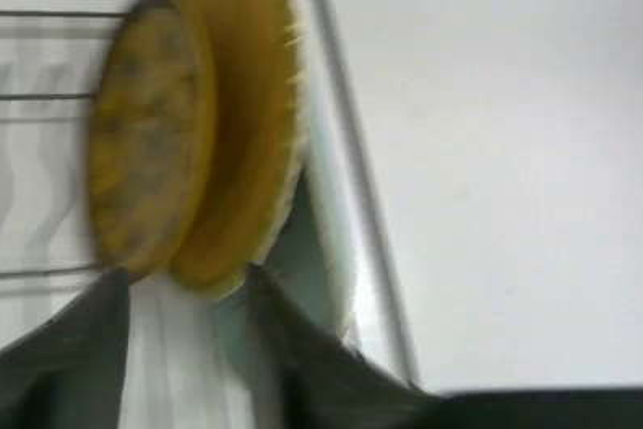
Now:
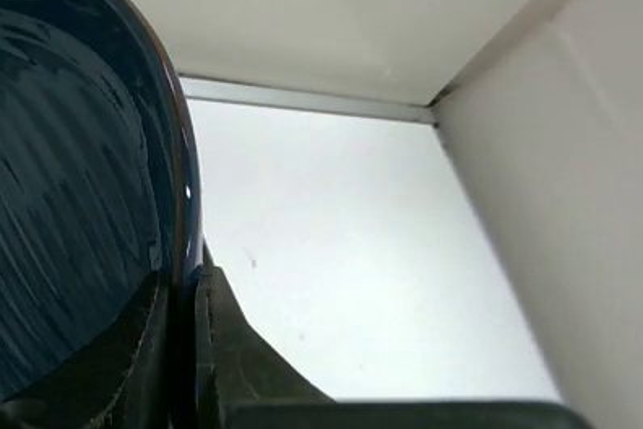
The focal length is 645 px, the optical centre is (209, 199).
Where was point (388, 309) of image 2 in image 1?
[575, 182]
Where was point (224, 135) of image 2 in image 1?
out of view
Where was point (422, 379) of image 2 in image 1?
[605, 261]
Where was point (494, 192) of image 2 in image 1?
out of view
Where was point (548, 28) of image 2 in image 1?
out of view
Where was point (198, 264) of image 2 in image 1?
on the gripper
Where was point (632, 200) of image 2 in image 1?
out of view
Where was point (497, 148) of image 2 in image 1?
out of view
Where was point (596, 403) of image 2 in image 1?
out of view
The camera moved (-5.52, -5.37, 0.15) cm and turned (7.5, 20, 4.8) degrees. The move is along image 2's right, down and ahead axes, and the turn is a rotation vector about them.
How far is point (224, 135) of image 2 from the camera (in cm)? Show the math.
Match in image 1: out of view, so can't triangulate
Depth by eye ~ 55.1 cm
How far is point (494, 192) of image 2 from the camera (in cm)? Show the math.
Match in image 1: out of view, so can't triangulate
Depth by eye ~ 69.7 cm
